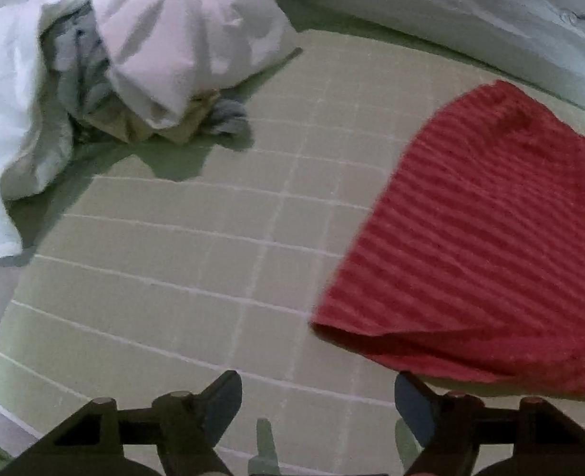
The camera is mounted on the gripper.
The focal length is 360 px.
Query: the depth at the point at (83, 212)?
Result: Approximately 28.2 centimeters.
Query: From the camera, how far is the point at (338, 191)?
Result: Approximately 27.6 centimeters.
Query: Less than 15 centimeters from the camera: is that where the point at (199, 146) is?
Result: No.
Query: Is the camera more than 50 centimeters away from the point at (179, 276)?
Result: No.
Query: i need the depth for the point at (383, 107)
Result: Approximately 34.3 centimeters.
